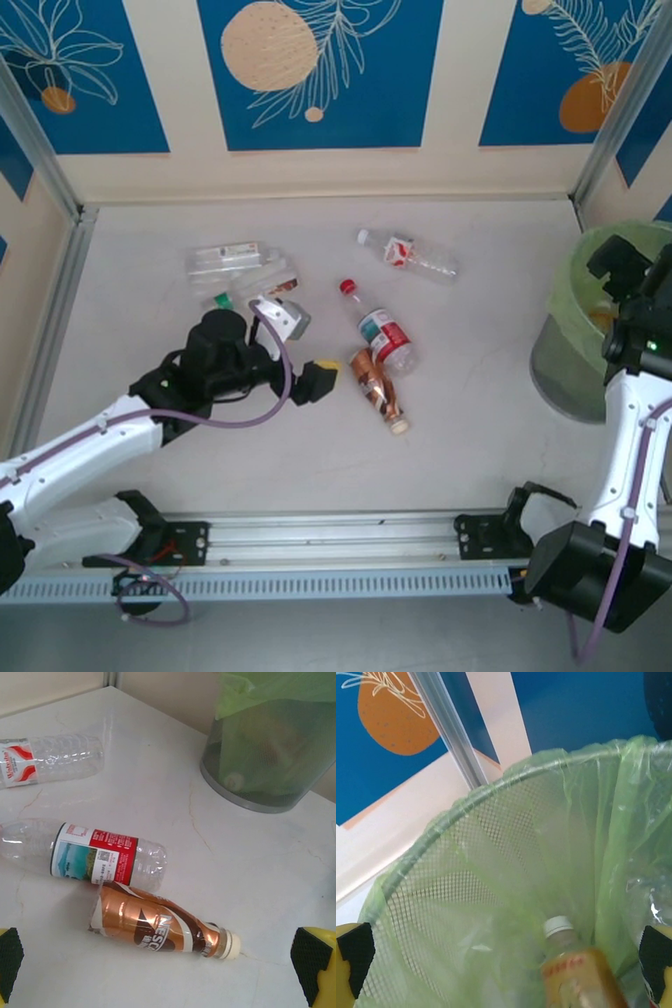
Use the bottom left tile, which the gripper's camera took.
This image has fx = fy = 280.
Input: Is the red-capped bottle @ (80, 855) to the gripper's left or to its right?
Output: Left
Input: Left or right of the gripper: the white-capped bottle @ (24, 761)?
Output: Left
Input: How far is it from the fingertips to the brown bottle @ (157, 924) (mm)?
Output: 178 mm
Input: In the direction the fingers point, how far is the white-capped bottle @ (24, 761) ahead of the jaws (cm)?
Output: 33.0 cm
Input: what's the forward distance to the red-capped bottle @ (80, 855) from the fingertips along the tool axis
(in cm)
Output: 19.6 cm
